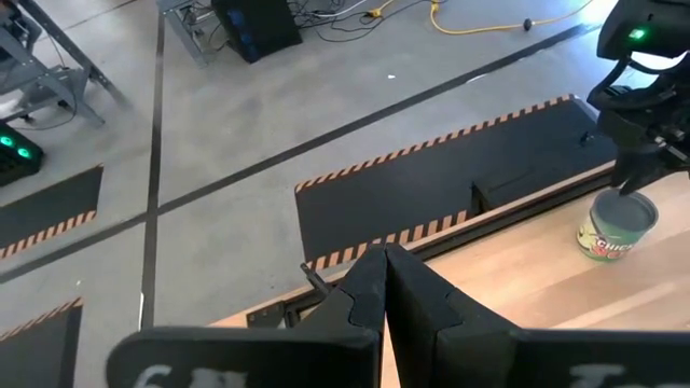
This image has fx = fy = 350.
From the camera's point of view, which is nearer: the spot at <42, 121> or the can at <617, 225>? The can at <617, 225>, it seems.
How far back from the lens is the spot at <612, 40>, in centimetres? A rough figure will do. Estimated at 34 centimetres.
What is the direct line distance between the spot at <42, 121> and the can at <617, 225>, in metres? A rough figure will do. Around 3.95 metres, point to point.
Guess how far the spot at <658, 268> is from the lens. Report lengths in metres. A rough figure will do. Maybe 0.45 metres.
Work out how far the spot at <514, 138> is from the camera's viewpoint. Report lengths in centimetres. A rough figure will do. The depth is 167 centimetres.
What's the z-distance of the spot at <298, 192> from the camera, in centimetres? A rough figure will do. Depth: 180 centimetres.
